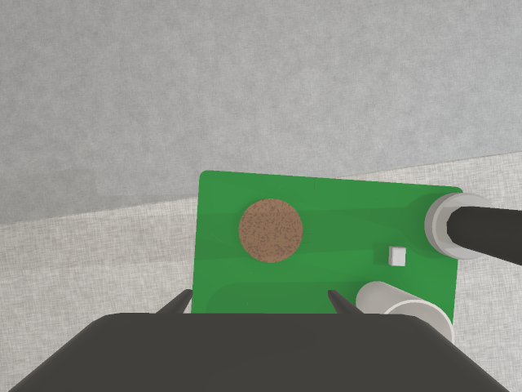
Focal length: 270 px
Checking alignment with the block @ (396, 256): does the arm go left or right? right
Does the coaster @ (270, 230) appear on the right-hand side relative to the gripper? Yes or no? yes
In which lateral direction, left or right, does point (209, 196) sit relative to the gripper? left
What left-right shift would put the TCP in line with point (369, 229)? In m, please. right 0.153m
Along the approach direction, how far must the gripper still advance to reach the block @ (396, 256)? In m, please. 0.232m
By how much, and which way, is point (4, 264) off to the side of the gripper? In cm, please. left 36.4cm
